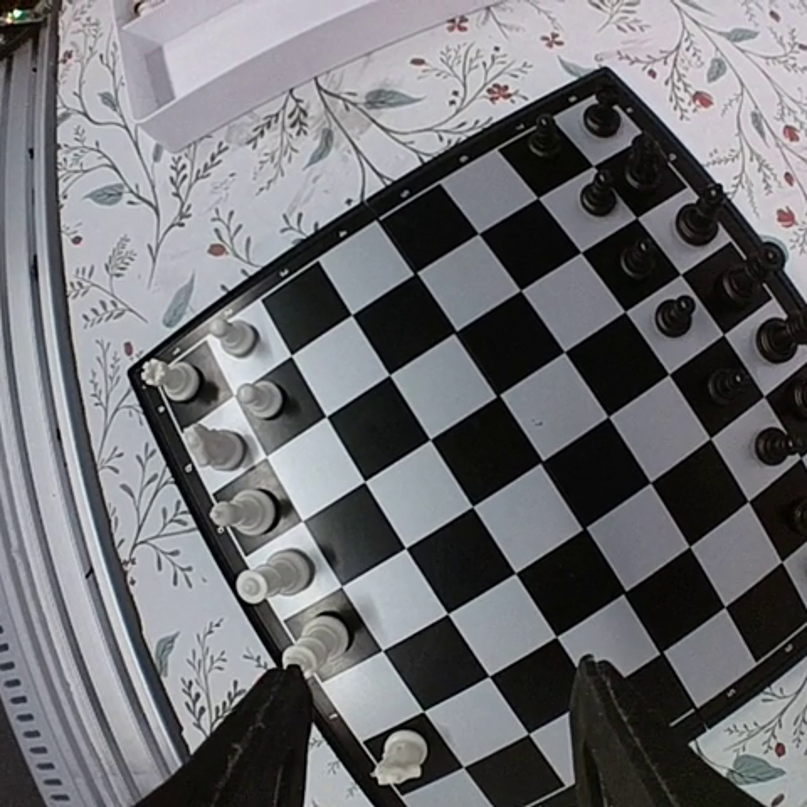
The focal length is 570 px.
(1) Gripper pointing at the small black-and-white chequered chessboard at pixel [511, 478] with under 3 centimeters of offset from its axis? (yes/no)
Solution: No.
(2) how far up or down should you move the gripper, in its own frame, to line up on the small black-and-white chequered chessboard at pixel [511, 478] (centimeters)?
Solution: 3.6 down
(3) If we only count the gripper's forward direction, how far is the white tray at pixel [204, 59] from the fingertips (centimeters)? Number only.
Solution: 29.6
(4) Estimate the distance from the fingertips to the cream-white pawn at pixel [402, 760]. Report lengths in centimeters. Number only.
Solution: 14.3
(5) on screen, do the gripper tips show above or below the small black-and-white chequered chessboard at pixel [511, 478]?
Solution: Below.
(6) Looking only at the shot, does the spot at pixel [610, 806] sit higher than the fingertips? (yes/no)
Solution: No.
